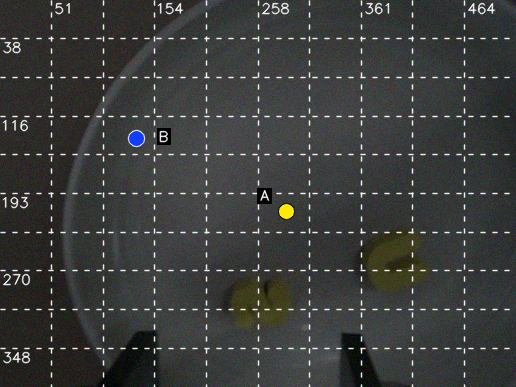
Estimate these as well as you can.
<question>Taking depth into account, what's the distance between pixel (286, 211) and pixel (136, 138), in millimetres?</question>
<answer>63</answer>
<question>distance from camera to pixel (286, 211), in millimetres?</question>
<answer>183</answer>
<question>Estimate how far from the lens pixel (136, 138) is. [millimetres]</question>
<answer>163</answer>
